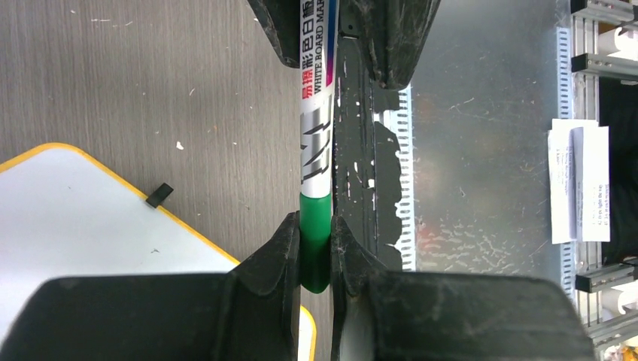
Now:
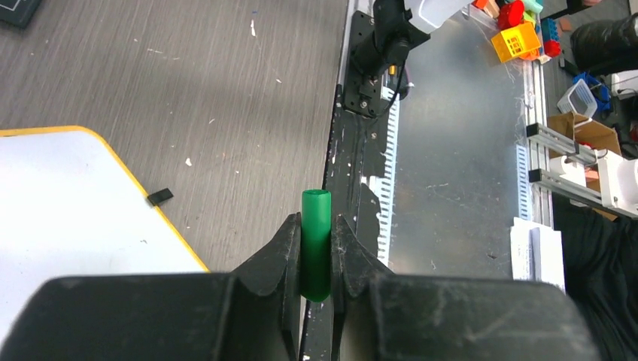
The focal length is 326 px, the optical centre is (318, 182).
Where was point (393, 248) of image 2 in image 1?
[418, 185]
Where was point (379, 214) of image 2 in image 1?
[398, 152]
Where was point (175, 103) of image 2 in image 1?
[145, 81]
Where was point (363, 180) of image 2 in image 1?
[375, 117]
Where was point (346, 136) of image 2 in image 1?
[349, 70]
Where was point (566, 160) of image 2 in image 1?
[621, 31]
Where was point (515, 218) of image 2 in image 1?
[554, 120]
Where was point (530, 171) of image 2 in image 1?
[574, 58]
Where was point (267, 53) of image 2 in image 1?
out of view
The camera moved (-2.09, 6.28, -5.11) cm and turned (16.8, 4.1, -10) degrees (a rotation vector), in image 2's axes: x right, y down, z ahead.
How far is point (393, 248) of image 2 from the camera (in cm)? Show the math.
Same point in image 1: (418, 185)
Lens distortion: small
With the camera's turn undone = (418, 185) rotated by (-16.8, -4.1, 10) degrees = (387, 299)
Disparity in y = 299 - 248 = 51 px
Pixels from centre = 299 - 182 = 117 px
Depth = (focal length * move down - pixels from centre * move ahead) / disparity = (326 * 6.28 - 117 * (-5.11)) / 51 = (2047.28 - (-597.87)) / 51 = 2645.15 / 51 = 51.9 cm
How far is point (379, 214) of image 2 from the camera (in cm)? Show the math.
Same point in image 1: (398, 152)
Lens distortion: small
With the camera's turn undone = (398, 152) rotated by (-16.8, -4.1, 10) degrees = (371, 260)
Disparity in y = 260 - 214 = 46 px
Pixels from centre = 260 - 182 = 78 px
Depth = (focal length * move down - pixels from centre * move ahead) / disparity = (326 * 6.28 - 78 * (-5.11)) / 46 = (2047.28 - (-398.58)) / 46 = 2445.86 / 46 = 53.2 cm
